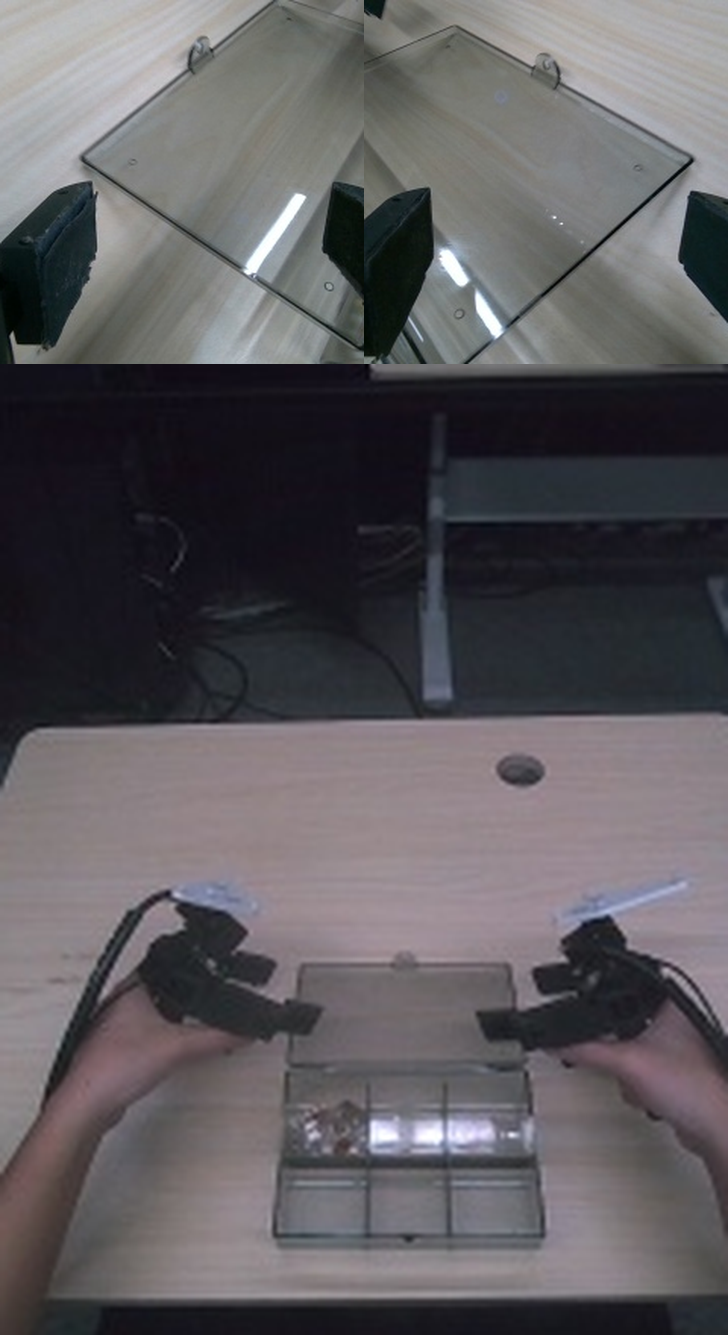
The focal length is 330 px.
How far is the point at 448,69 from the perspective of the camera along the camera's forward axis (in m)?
0.213

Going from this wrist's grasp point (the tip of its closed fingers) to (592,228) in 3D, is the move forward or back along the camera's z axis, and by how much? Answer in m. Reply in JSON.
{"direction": "forward", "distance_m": 0.028}

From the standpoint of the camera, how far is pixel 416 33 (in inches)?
9.50

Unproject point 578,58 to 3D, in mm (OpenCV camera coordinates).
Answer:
(18, -69, 187)

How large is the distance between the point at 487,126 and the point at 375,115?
0.285ft

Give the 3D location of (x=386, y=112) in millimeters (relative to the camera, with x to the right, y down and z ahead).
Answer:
(-105, -45, 209)

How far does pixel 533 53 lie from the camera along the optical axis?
0.198m

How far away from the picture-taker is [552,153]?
0.534 ft

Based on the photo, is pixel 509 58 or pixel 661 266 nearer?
pixel 661 266

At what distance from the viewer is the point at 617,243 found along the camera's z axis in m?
0.136

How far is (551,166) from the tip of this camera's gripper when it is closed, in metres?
0.049

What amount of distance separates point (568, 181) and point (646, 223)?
0.039 meters

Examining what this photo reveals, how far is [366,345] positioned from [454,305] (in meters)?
0.085

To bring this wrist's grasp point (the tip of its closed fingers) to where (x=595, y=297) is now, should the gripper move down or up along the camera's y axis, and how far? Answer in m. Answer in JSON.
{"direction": "down", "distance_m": 0.038}

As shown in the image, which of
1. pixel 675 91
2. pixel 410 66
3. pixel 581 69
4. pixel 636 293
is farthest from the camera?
pixel 410 66

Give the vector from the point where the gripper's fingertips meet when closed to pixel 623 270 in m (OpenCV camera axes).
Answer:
(0.029, 0.028, 0.018)

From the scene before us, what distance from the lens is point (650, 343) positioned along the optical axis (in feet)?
0.385

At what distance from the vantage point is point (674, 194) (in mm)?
139

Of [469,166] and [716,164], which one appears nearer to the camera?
[716,164]

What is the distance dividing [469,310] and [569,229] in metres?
0.055

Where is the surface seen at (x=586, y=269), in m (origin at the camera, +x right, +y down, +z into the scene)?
(0.016, 0.035, 0.134)

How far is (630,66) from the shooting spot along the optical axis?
175mm

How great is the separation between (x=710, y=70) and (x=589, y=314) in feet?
0.411

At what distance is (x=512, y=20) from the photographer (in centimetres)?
21.8

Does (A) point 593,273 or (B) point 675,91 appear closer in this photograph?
(A) point 593,273

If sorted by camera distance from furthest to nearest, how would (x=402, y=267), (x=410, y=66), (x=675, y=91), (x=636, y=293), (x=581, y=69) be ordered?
1. (x=410, y=66)
2. (x=581, y=69)
3. (x=675, y=91)
4. (x=636, y=293)
5. (x=402, y=267)
